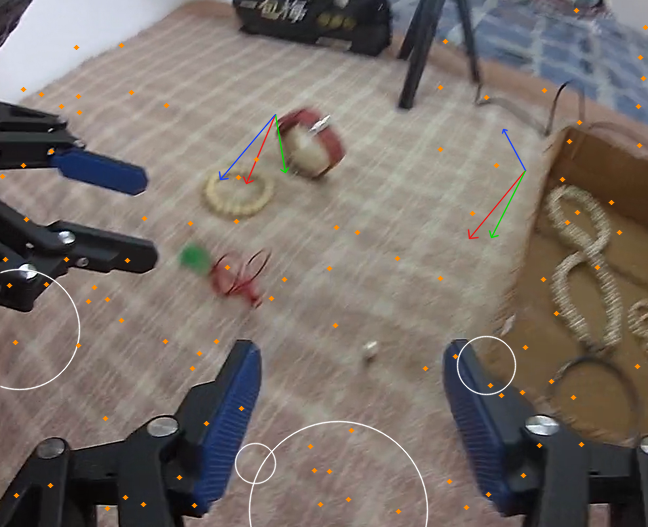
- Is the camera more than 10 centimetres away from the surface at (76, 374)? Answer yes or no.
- Yes.
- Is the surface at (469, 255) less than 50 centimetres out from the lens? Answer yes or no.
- Yes.
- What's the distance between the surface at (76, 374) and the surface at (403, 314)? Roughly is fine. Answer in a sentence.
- Going straight from the surface at (76, 374) to the surface at (403, 314) covers 21 centimetres.
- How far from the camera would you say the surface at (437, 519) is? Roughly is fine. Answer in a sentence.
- The range from the camera to the surface at (437, 519) is 17 centimetres.
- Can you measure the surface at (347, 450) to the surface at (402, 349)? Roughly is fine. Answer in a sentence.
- Measured point to point, the surface at (347, 450) and the surface at (402, 349) are 7 centimetres apart.
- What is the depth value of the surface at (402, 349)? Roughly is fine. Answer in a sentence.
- The distance from the camera to the surface at (402, 349) is 23 centimetres.
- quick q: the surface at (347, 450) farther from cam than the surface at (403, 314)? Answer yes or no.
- No.
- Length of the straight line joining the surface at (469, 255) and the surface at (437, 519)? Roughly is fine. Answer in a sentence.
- From the surface at (469, 255) to the surface at (437, 519) it is 17 centimetres.
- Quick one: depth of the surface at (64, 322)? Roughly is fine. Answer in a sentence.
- Measured from the camera, the surface at (64, 322) is 23 centimetres away.
